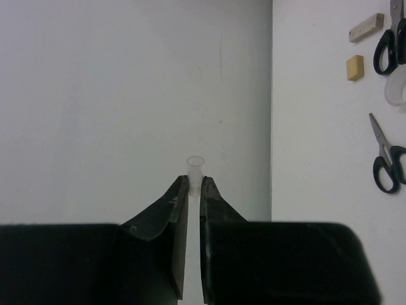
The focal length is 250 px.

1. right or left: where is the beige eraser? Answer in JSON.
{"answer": "right"}
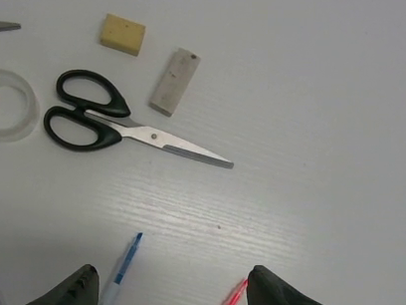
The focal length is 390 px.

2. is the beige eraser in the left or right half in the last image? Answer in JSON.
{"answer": "left"}
